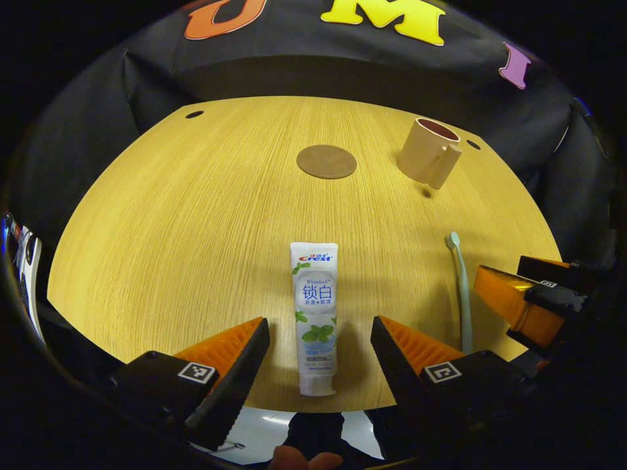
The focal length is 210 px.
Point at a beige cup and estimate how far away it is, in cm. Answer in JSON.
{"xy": [428, 154], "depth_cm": 24.6}
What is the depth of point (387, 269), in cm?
20.7
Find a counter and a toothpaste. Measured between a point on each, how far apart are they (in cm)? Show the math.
Counter: at (189, 228), depth ≈ 20.9 cm
Toothpaste: at (315, 318), depth ≈ 14.5 cm
Difference across the image ≈ 17.3 cm
Depth difference = 20.9 - 14.5 = 6.4 cm
Straight-line distance = √(difference across the image² + depth difference²) = √(17.3² + 6.4²) = 18.4 cm
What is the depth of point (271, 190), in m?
0.251
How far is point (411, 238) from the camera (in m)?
0.232
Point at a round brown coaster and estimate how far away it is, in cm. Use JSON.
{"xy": [326, 161], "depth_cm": 29.1}
